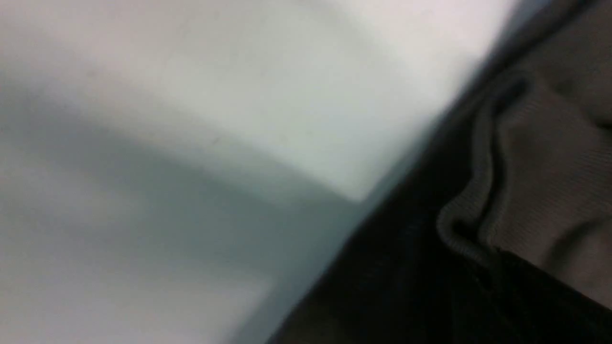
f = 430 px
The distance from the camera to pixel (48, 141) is 0.095 meters.
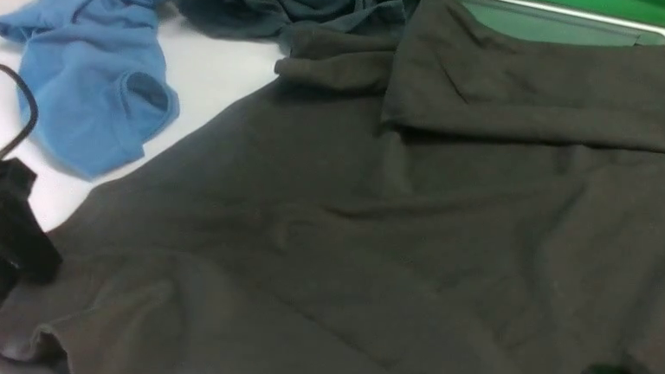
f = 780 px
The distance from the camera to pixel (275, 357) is 0.490 meters.
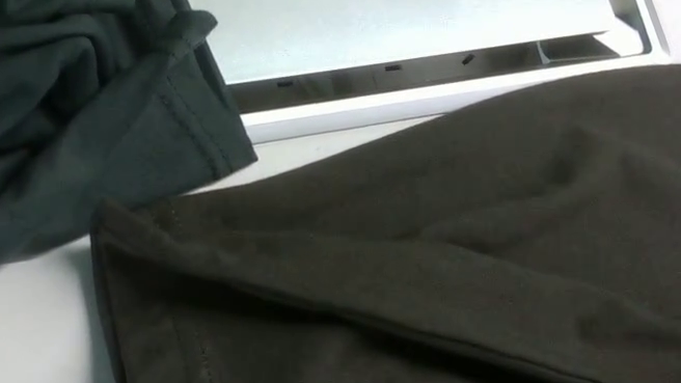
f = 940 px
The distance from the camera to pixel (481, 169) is 0.337 meters.
